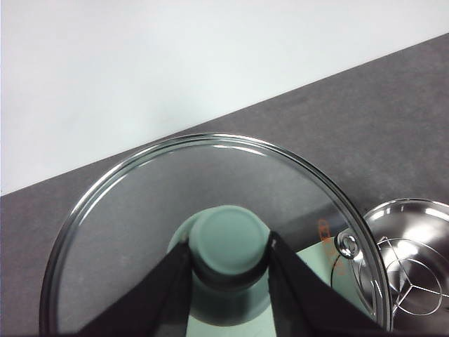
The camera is 46.3 centimetres above the tabletop.
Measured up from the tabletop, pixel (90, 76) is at 16.4 centimetres.
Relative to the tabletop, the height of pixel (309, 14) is 14.8 centimetres.
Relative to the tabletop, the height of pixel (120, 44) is 19.6 centimetres.
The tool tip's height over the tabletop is 34.4 centimetres.
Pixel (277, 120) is 0.0 centimetres above the tabletop.
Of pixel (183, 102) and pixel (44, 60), pixel (183, 102) is lower.
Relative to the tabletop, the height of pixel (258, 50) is 11.5 centimetres.
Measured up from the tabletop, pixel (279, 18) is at 16.0 centimetres.
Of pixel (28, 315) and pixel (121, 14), pixel (28, 315) is lower.
